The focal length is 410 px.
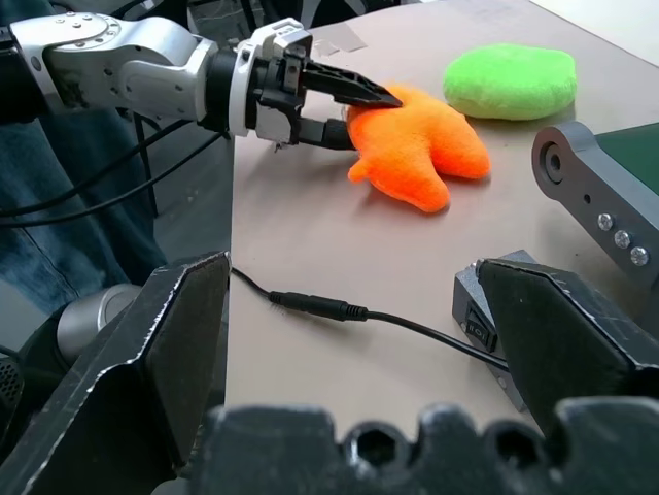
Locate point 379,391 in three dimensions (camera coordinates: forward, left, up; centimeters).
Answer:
(20.7, -2.8, -7.3)

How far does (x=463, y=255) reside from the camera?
257 millimetres

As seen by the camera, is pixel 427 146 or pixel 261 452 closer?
pixel 261 452

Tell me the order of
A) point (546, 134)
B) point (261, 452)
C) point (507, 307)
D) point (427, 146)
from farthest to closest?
point (427, 146) → point (546, 134) → point (507, 307) → point (261, 452)

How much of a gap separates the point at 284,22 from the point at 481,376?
314 millimetres

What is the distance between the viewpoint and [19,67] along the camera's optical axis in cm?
27.3

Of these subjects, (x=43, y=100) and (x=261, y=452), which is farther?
(x=43, y=100)

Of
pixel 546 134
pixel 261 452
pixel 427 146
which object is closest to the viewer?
pixel 261 452

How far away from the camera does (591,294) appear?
0.071m

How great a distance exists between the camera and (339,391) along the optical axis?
211mm

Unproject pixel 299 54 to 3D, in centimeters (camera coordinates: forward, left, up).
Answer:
(29.9, 1.8, 14.2)

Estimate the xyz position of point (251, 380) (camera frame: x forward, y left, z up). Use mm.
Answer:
(225, 40, -73)

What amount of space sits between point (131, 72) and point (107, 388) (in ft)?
0.931

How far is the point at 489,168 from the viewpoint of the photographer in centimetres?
30.0

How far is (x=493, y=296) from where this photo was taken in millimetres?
98

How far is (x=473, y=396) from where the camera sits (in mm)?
197

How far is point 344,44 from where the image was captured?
53.0cm

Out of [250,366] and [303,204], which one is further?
[303,204]

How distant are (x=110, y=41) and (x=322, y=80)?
0.147m

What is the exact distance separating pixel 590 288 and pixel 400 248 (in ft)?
0.654

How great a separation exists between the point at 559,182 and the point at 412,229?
9.5cm

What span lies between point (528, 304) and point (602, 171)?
143mm

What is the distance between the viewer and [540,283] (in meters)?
0.077
